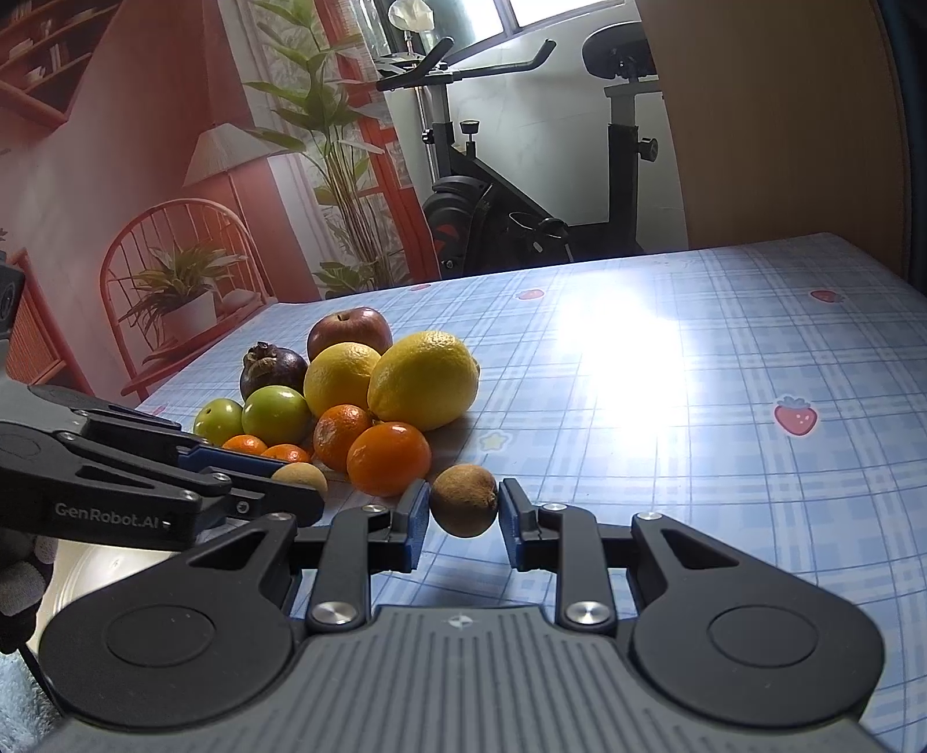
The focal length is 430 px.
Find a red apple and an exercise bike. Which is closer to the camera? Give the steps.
Red apple: at (362, 325), depth: about 30.9 cm
Exercise bike: at (487, 226), depth: about 117.8 cm
Compare the depths: 30.9 < 117.8
Closer to the camera: red apple
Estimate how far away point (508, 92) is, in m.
1.174
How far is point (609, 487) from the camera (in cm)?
17.8
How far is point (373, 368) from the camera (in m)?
0.262
